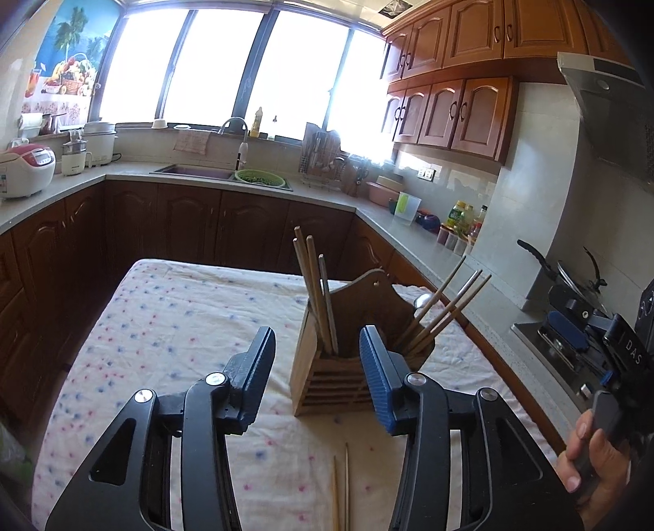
What's the distance from my viewpoint to pixel (181, 221)? Answer: The camera is 116.9 cm from pixel (181, 221).
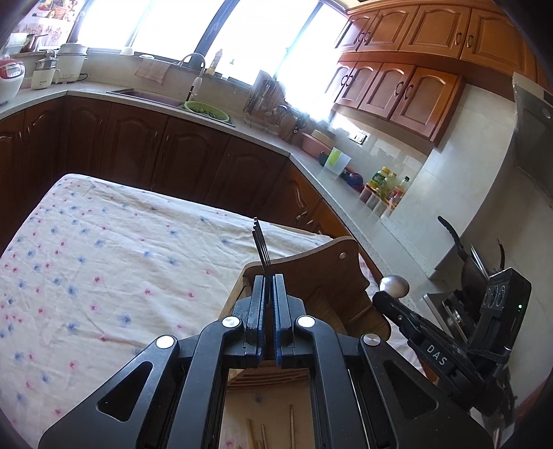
What's the distance from my viewpoint to pixel (193, 187)? Answer: The camera is 117.8 cm from pixel (193, 187).
